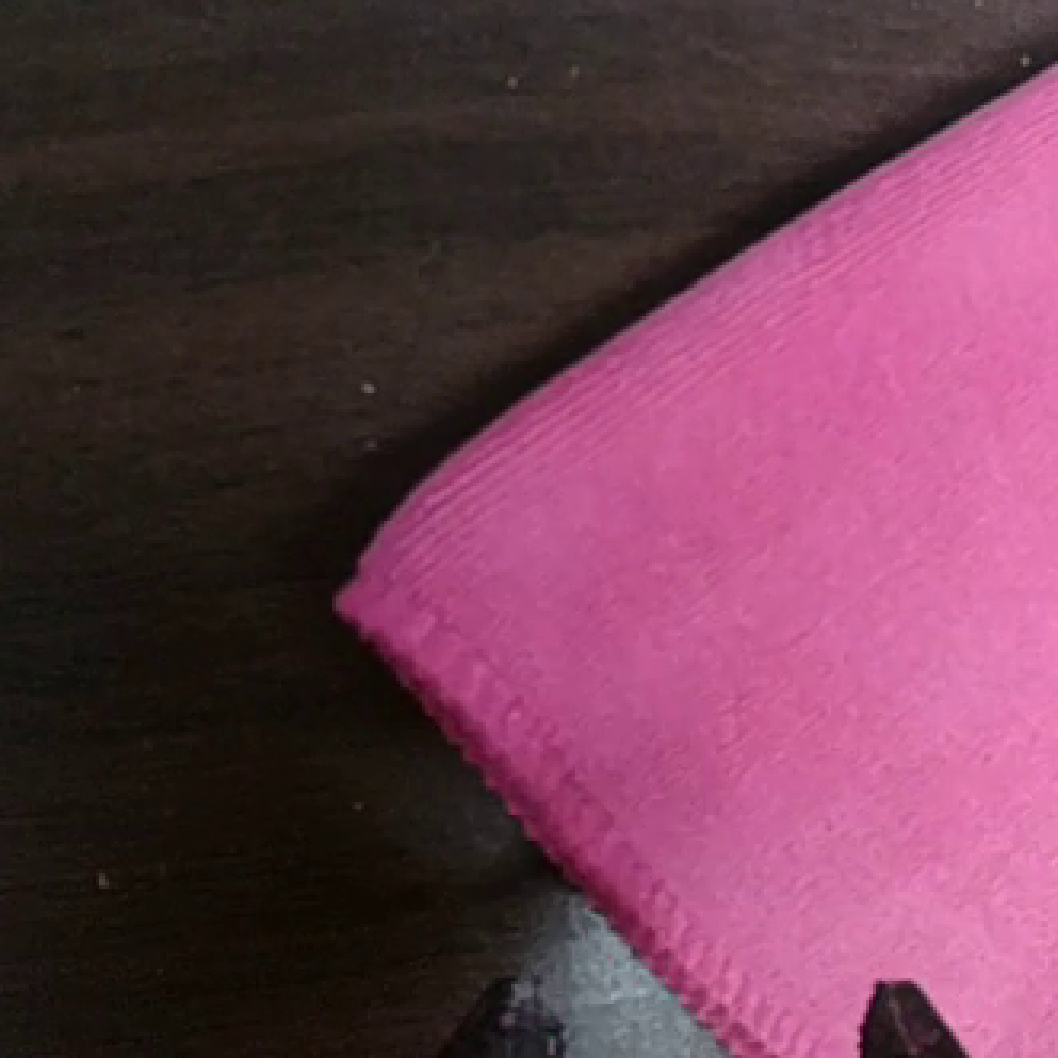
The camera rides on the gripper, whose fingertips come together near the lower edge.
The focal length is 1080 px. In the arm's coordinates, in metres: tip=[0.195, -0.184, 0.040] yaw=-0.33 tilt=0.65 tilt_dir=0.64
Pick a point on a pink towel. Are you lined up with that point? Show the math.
Pink towel: at (966, 602)
Going straight down, the gripper lands at: (613, 947)
Error right in the picture ≈ 0.048 m
Error up in the picture ≈ 0.041 m
Picture right, in the arm's axes = (cos(yaw), sin(yaw)) = (cos(-0.33), sin(-0.33)) = (0.946, -0.324)
Picture up, in the arm's axes = (-sin(yaw), cos(yaw)) = (0.324, 0.946)
Move = error right × picture right + error up × picture up = 0.048 × (0.946, -0.324) + 0.041 × (0.324, 0.946) = (0.059, 0.023) m
Goal = tip + move = (0.195, -0.184) + (0.059, 0.023) = (0.254, -0.161) m
Length of the move = √(0.059² + 0.023²) = 0.063 m
Lined up (within 0.02 m)? 0.063 ≥ 0.02, so no
